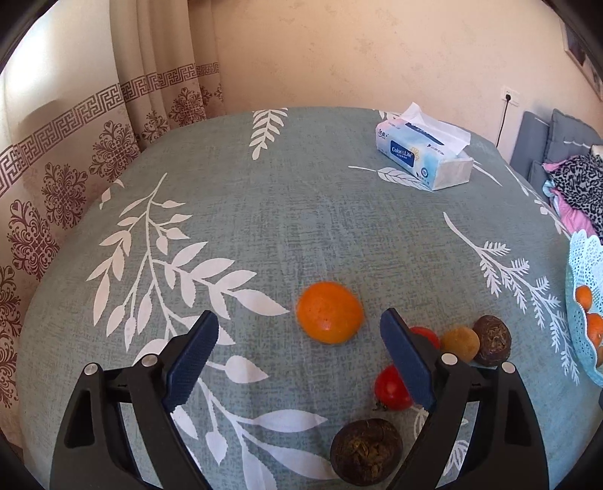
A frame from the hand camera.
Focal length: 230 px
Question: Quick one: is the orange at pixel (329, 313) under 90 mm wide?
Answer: Yes.

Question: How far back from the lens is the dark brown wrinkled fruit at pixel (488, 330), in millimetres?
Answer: Approximately 115 mm.

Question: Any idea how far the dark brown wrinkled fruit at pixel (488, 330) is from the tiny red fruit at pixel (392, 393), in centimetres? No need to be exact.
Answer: Approximately 9 cm.

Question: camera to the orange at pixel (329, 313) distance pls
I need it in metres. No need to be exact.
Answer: Approximately 0.13 m.

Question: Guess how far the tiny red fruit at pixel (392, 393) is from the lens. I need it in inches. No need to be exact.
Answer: Approximately 4 in.

